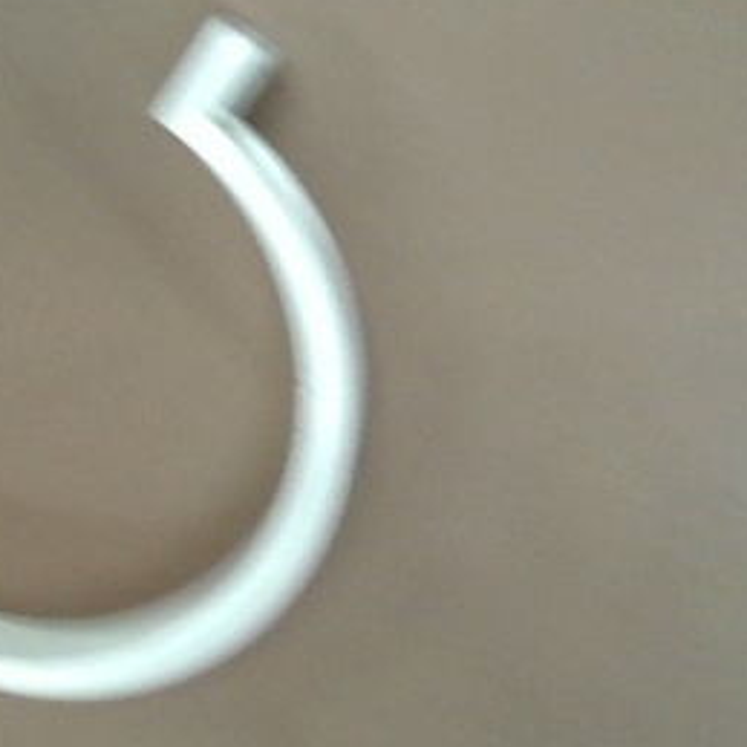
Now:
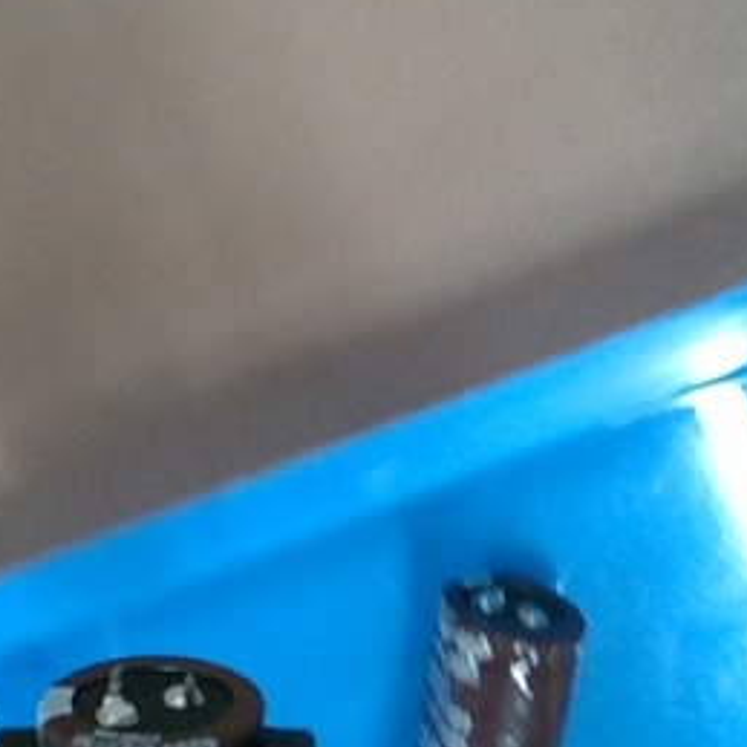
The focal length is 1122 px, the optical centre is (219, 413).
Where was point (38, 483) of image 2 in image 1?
out of view
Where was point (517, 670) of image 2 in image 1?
out of view
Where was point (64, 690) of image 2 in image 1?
out of view
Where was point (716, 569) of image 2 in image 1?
out of view
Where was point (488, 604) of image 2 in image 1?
out of view
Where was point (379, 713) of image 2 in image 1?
out of view
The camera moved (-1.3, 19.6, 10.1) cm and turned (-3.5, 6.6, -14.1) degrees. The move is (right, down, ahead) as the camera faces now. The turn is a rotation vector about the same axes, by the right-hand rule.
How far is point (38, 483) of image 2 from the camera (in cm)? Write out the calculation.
Same point in image 1: out of view, so can't triangulate
Depth by eye: about 25.8 cm
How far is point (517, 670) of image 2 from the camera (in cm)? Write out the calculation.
Same point in image 1: out of view, so can't triangulate
Depth by eye: about 21.5 cm
